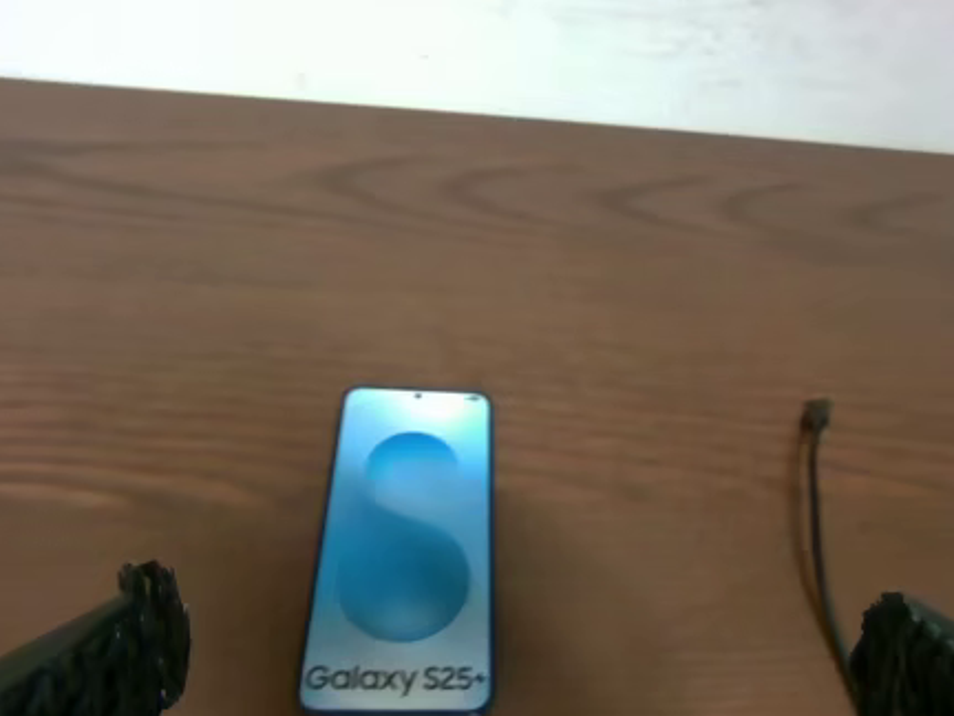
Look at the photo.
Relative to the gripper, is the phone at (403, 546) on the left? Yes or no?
yes
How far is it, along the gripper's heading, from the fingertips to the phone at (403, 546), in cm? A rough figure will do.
Roughly 17 centimetres ahead of the tips.
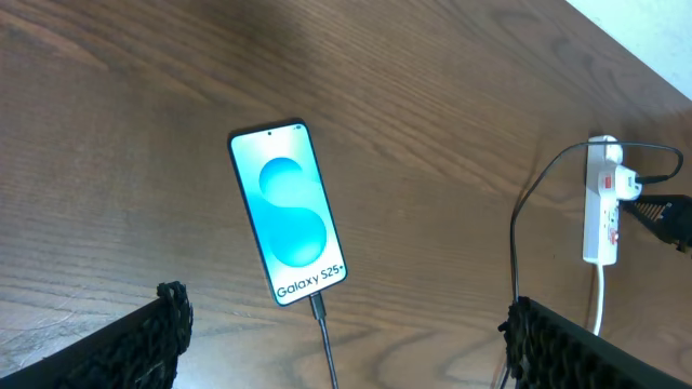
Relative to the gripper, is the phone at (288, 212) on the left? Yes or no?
yes
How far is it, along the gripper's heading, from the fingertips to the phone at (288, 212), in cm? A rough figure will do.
Roughly 21 centimetres ahead of the tips.
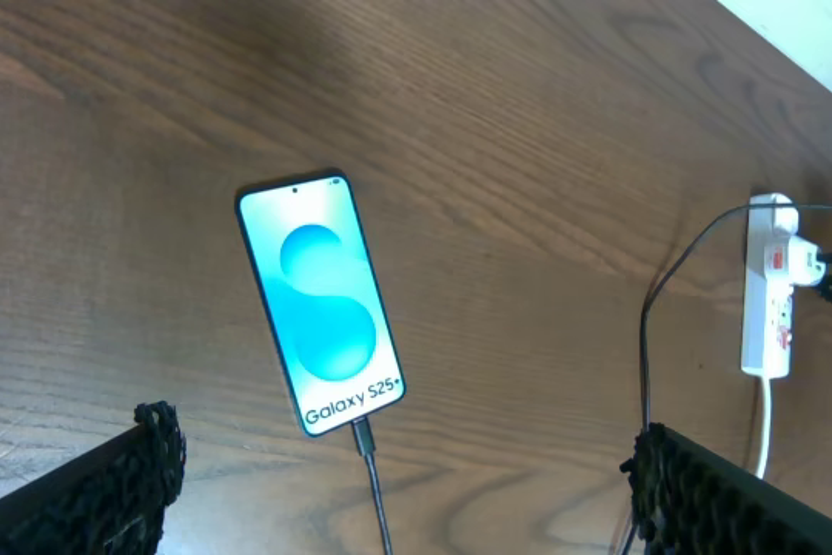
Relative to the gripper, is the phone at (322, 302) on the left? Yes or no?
yes
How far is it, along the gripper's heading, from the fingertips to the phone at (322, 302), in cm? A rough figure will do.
Roughly 21 centimetres ahead of the tips.
